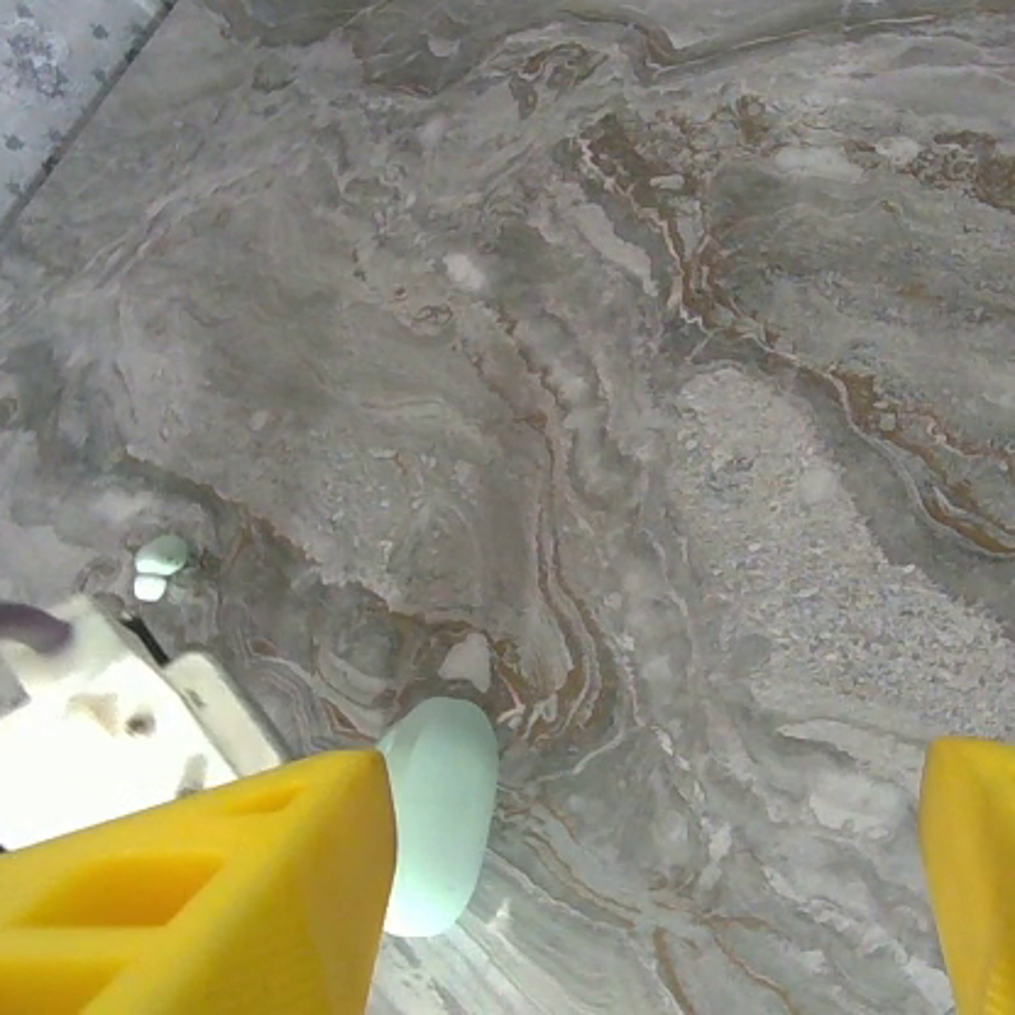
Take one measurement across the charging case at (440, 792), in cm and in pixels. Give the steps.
True span: about 6.3 cm
Endpoints: (436, 698), (446, 930)
Span in pixels = sqrt((446 - 436)^2 + (930 - 698)^2) = 232 px
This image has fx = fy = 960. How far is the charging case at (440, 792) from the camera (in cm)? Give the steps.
Depth = focal length * true span / span in pixels = 960 * 6.3 / 232 = 26.1 cm
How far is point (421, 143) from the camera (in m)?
0.485
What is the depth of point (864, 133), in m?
0.358
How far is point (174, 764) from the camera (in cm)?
21.6
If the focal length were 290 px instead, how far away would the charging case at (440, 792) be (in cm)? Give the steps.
Depth = focal length * true span / span in pixels = 290 * 6.3 / 232 = 7.9 cm
